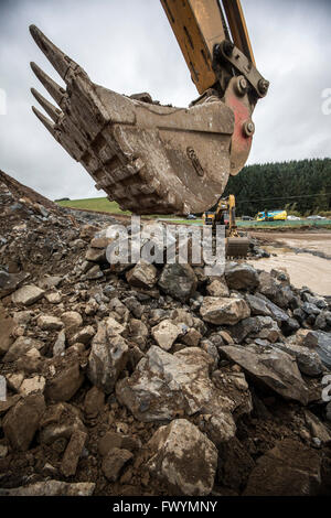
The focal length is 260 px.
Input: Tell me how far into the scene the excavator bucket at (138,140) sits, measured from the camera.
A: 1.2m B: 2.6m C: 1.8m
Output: C
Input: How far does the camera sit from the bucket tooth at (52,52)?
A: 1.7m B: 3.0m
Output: A
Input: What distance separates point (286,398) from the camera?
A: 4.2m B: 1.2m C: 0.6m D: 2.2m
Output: D
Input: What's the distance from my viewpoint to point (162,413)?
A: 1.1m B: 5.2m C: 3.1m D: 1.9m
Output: D
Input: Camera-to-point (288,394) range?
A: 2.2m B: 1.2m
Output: A
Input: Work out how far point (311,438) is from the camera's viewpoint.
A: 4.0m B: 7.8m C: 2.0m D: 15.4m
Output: C
